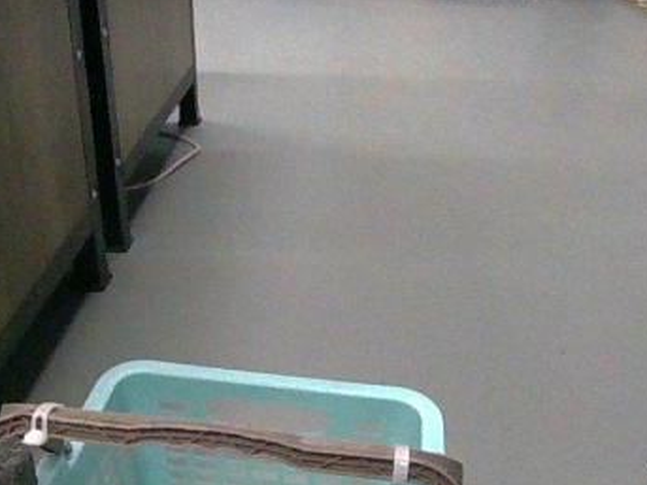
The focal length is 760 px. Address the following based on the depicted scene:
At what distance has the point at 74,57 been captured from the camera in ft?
3.243

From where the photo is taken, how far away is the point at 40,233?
2.866ft

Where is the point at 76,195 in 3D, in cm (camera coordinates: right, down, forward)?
(-33.4, -6.4, 100.2)

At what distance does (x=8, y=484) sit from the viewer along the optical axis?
8.4 cm

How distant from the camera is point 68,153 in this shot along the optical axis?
0.974m

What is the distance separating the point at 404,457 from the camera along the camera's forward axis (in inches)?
15.27

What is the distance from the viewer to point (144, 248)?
4.073 feet

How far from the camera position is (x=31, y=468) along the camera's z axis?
0.093 m

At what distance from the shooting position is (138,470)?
25.20 inches

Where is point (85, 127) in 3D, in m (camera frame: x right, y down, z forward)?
(-0.333, -0.161, 1.047)

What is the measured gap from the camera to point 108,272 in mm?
1128
